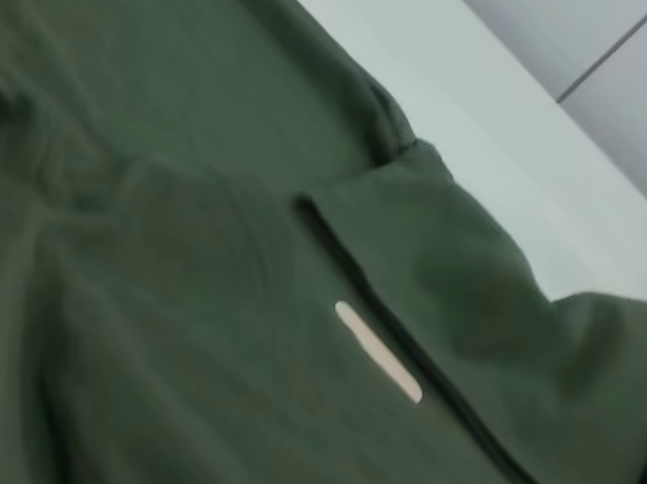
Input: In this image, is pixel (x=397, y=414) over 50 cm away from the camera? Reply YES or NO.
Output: NO.
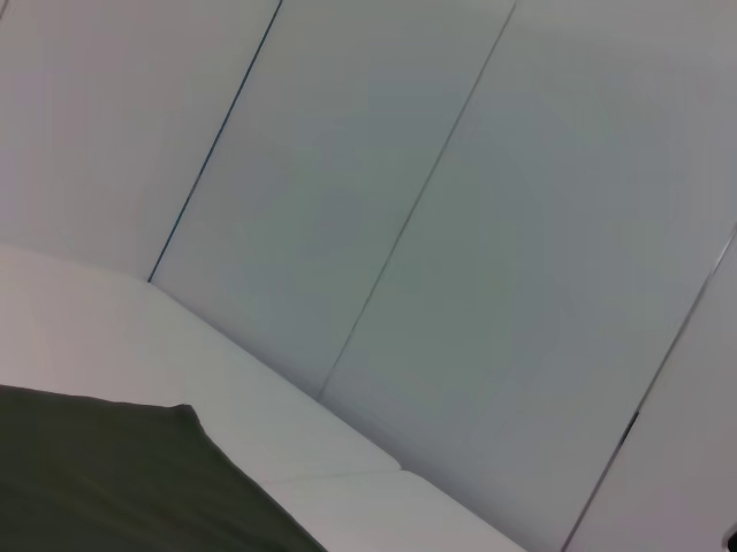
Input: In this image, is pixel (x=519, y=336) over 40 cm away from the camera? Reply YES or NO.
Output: YES.
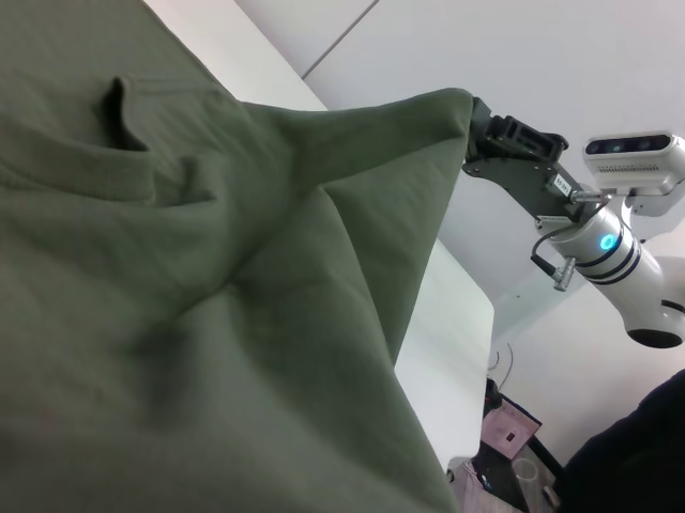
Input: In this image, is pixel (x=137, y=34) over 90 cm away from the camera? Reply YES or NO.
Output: NO.
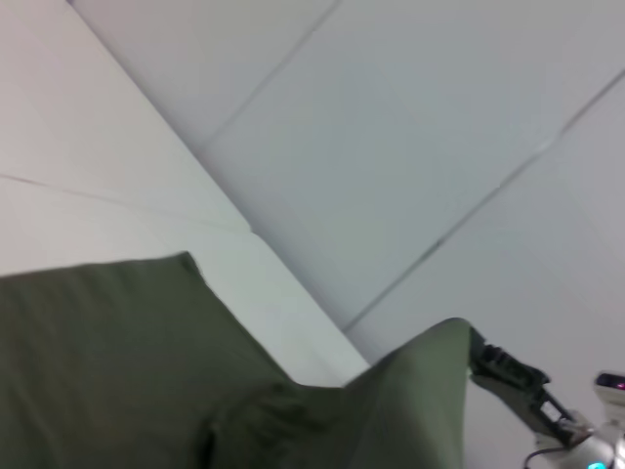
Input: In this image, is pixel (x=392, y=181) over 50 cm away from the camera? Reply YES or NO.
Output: YES.
